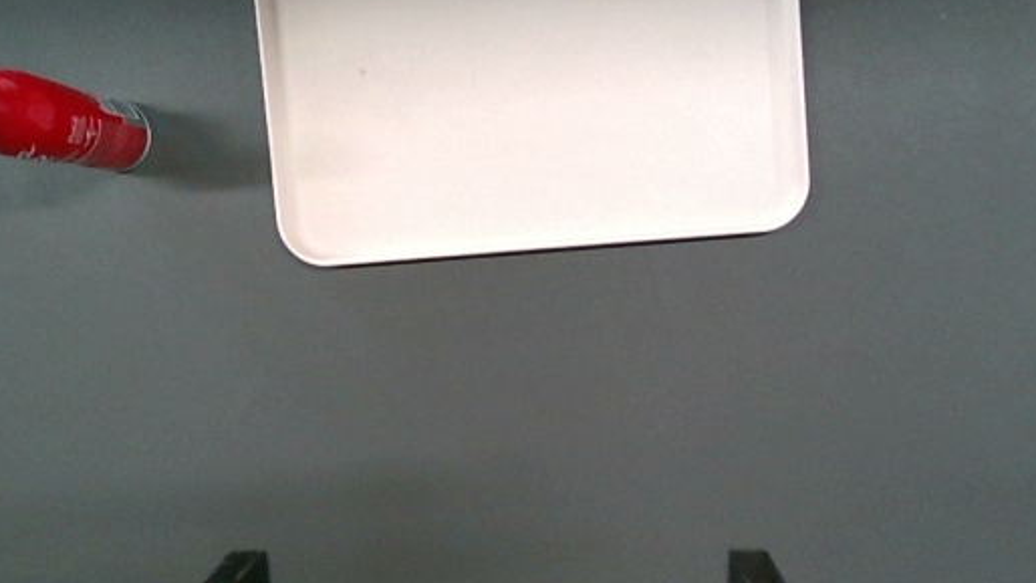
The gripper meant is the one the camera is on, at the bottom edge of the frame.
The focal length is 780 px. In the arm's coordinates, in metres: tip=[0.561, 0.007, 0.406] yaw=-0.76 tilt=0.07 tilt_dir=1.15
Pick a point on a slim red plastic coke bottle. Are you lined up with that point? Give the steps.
Slim red plastic coke bottle: pixel (17, 113)
Going straight down, the gripper lands at: (543, 335)
Error right in the image ≈ -0.298 m
Error up in the image ≈ 0.149 m
Image right, in the arm's axes = (cos(yaw), sin(yaw)) = (cos(-0.76), sin(-0.76)) = (0.725, -0.689)
Image up, in the arm's axes = (-sin(yaw), cos(yaw)) = (0.689, 0.725)
Move = error right * image right + error up * image up = -0.298 * (0.725, -0.689) + 0.149 * (0.689, 0.725) = (-0.113, 0.313) m
New position = tip + move = (0.561, 0.007) + (-0.113, 0.313) = (0.448, 0.320) m
Distance to move = sqrt((-0.113)^2 + 0.313^2) = 0.333 m
Lined up (within 0.02 m)? 0.333 >= 0.02, so no
